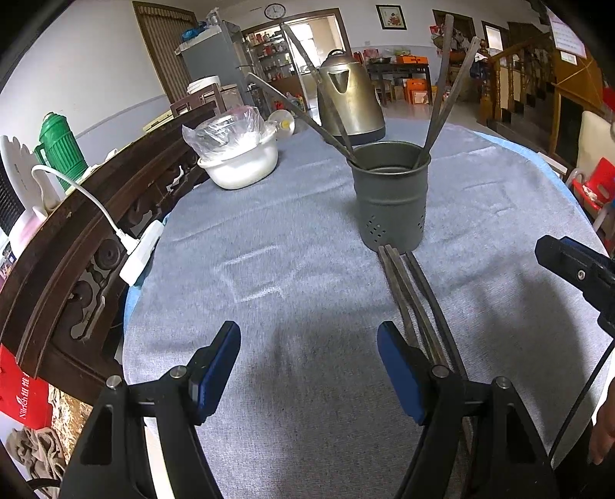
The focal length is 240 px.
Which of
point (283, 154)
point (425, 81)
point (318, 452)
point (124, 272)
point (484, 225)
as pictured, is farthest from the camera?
point (425, 81)

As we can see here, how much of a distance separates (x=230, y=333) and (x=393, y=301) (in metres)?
0.153

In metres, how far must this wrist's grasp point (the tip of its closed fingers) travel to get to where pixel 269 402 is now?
0.094

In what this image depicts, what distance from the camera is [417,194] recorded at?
18.7 centimetres

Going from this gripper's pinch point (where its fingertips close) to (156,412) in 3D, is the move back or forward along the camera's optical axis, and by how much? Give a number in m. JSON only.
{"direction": "back", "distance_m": 0.078}

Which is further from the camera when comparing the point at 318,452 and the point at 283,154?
the point at 283,154

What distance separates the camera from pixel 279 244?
299 millimetres

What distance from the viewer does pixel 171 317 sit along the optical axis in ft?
0.848

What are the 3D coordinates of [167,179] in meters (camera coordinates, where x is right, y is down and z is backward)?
(-0.358, -0.218, -0.502)

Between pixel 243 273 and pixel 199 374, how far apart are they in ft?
0.691

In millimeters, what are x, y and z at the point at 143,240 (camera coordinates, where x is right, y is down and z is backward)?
(-293, -42, -350)

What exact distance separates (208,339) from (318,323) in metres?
0.118

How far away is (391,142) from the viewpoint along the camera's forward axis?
0.213m

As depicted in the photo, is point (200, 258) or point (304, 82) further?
point (304, 82)

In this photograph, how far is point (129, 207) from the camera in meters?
0.382

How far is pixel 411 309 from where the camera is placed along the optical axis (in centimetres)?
19.2

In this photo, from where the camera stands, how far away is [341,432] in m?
0.141

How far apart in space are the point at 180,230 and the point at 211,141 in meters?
0.178

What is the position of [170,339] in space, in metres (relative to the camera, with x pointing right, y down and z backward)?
(-0.161, 0.089, -0.235)

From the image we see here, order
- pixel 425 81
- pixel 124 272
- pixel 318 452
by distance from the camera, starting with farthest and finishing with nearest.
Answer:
pixel 425 81, pixel 124 272, pixel 318 452

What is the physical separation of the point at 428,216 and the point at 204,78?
2347mm

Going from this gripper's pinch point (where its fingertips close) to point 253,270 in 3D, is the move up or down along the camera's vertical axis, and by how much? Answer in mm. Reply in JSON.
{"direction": "up", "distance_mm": 27}

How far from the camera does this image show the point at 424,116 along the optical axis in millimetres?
2356

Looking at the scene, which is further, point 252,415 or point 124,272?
point 124,272

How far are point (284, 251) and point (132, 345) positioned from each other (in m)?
0.246

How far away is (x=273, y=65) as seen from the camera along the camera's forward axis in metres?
3.082

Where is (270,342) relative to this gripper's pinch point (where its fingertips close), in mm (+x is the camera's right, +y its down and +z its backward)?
(-34, 38, -78)
